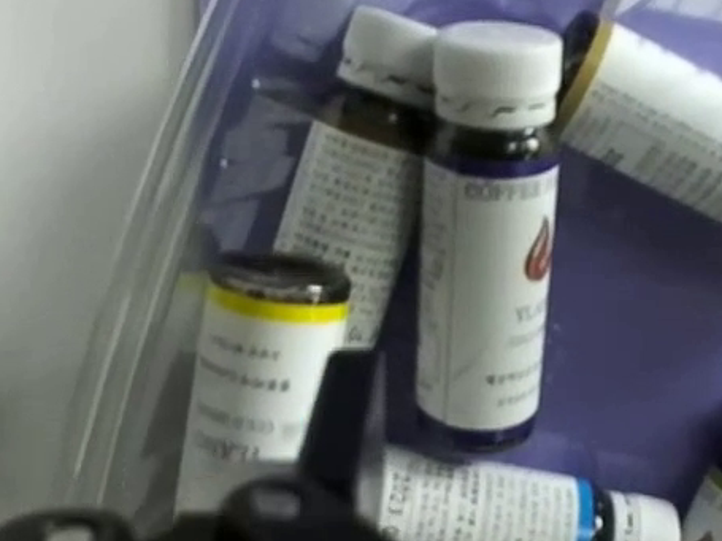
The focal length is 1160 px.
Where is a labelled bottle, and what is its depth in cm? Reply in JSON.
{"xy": [354, 195], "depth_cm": 21.1}
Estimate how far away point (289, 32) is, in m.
0.224
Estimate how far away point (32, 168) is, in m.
0.230
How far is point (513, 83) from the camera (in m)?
0.196
